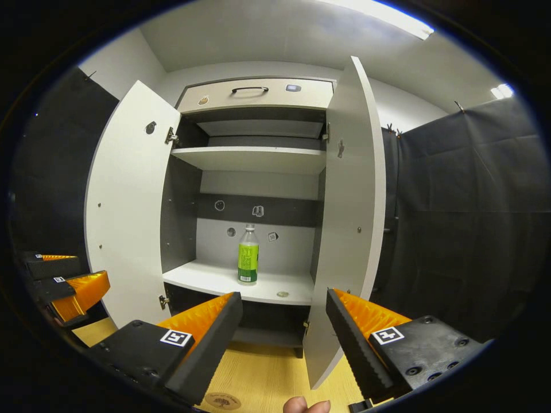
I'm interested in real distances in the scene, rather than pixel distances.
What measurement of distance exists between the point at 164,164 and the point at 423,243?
1267 millimetres

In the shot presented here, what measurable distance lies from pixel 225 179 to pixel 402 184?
1.075 metres

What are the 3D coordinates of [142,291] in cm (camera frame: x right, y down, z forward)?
(-36.4, 25.6, 34.9)

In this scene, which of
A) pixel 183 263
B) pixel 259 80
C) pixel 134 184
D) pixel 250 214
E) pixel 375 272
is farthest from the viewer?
pixel 250 214

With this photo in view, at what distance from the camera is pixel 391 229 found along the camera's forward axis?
3.348ft

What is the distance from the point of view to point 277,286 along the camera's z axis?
0.555 m

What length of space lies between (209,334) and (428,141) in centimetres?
131.7

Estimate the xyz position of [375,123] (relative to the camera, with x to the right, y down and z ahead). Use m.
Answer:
(0.127, -0.123, 0.189)

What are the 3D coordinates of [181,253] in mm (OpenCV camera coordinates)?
(-358, 200, 607)

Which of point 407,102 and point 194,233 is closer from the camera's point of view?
point 194,233

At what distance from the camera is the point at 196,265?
25.38 inches

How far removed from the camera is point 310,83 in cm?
45.8

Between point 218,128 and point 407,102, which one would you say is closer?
point 218,128

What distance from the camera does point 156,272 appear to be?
0.432 m

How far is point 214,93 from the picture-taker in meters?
0.472

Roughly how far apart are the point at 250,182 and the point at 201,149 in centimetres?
29.9

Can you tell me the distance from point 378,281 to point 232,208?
110.8 centimetres

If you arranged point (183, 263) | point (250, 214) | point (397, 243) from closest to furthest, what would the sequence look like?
point (183, 263) → point (250, 214) → point (397, 243)

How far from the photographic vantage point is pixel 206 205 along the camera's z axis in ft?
2.515

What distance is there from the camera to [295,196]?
2.462ft

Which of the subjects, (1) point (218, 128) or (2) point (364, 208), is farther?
(1) point (218, 128)

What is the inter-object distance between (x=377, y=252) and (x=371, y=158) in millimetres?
127

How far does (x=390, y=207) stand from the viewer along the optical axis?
1.023 m
